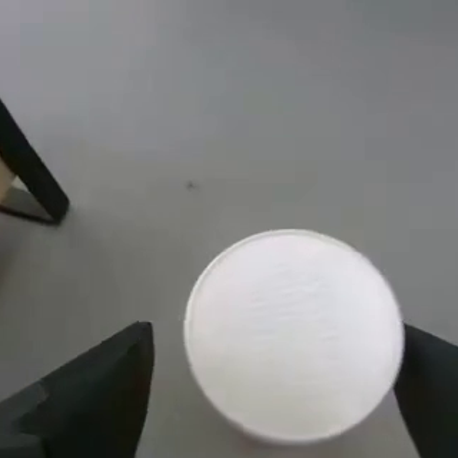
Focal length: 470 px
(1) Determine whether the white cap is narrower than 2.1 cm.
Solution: No
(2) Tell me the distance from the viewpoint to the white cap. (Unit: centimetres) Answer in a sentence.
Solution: The white cap has a depth from the camera of 9.4 cm.
